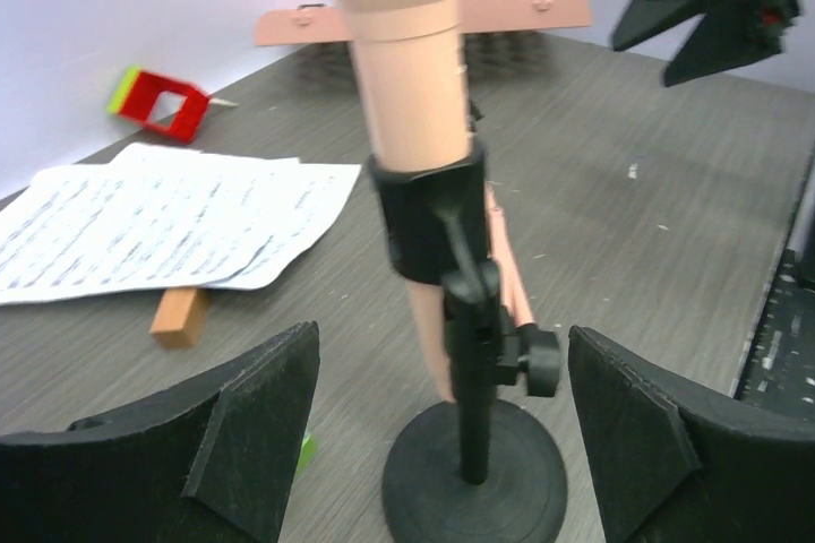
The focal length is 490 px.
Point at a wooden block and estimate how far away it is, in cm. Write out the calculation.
Pixel: (176, 328)
Edge pixels: (171, 348), (187, 288)
Apparent size = √((187 - 171)² + (348 - 288)²) = 62 px
Real size ≈ 4.8 cm
Distance from the camera = focal length · real size / apparent size = 490 · 4.8 / 62 = 37.9 cm
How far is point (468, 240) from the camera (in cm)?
17.4
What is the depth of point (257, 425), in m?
0.104
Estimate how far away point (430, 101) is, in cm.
15.1
